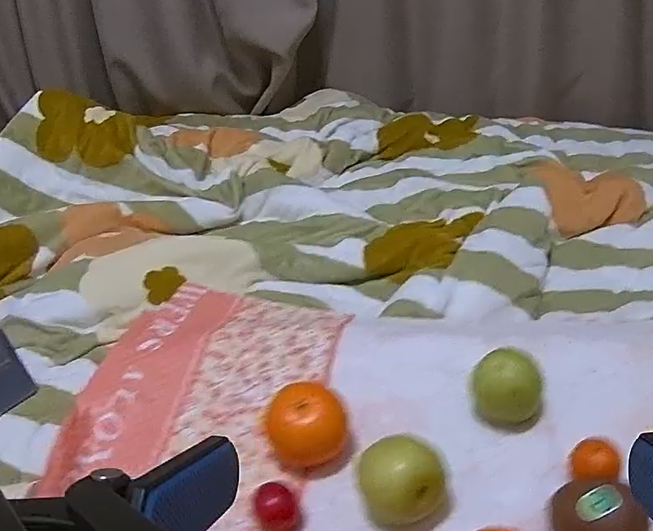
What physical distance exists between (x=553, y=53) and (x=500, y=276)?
0.889 metres

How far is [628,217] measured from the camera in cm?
97.7

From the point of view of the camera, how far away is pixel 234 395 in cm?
46.2

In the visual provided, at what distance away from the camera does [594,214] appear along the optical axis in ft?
3.197

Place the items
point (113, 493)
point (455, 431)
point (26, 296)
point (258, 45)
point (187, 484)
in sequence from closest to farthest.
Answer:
1. point (113, 493)
2. point (187, 484)
3. point (455, 431)
4. point (26, 296)
5. point (258, 45)

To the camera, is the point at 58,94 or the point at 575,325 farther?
the point at 58,94

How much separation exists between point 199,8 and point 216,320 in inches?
43.68

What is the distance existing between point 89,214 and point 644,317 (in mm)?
919

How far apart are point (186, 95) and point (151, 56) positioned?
0.140m

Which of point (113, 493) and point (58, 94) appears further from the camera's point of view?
point (58, 94)

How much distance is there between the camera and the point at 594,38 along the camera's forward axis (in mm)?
1370

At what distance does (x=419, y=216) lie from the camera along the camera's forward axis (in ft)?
3.373

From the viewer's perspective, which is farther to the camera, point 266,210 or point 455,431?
point 266,210

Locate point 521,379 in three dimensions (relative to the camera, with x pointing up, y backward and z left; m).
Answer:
(-0.077, -0.393, -0.131)

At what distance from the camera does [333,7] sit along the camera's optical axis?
142.0 centimetres

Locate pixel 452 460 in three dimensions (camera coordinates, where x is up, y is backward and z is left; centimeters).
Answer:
(-13.1, -38.9, -8.2)

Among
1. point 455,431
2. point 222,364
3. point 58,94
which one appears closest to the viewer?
point 455,431

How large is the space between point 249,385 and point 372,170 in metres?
0.790

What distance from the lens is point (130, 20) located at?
1404 mm

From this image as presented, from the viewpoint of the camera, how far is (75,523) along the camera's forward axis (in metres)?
0.091

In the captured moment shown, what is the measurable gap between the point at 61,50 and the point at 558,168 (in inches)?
51.83

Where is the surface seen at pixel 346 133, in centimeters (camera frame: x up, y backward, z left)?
(28.4, -129.7, -3.7)

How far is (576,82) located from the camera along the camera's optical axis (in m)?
1.451
